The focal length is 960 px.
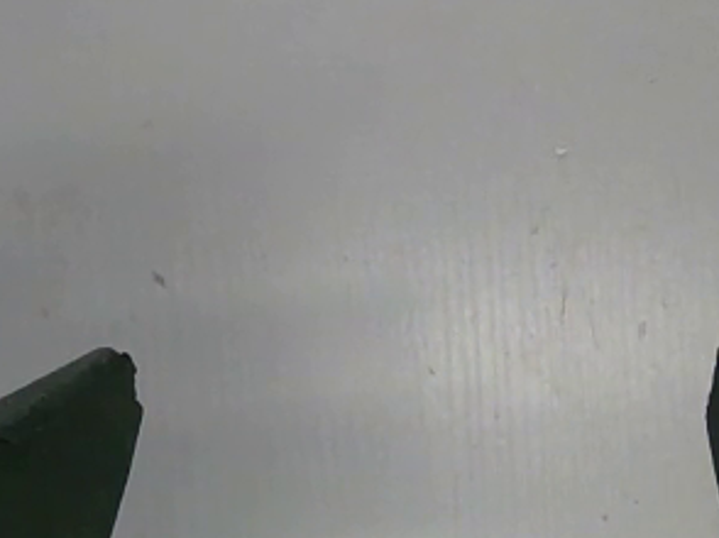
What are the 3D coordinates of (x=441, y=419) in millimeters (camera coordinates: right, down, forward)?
(27, 48, 307)

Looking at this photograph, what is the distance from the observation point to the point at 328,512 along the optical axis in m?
0.302

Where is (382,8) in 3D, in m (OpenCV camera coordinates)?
(0.008, -0.084, 0.309)

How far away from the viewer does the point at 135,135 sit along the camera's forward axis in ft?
0.983

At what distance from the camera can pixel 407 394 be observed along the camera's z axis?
0.306 m

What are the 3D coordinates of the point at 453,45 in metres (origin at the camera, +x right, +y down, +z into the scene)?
(0.031, -0.073, 0.311)

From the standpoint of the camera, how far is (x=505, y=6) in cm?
31.3

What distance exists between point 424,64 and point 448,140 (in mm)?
26

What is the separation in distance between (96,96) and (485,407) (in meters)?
0.156

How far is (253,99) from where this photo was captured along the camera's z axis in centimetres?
30.4

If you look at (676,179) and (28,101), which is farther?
(676,179)

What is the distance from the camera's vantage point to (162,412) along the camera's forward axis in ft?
0.977

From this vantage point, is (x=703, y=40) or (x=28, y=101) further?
(x=703, y=40)

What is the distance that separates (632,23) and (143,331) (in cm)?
18.9

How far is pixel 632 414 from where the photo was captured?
313 millimetres

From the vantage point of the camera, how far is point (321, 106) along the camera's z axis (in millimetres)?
306

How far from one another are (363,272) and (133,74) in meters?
0.094

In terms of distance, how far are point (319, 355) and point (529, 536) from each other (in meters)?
0.090

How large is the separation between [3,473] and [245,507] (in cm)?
20.1

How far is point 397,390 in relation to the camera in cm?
30.6
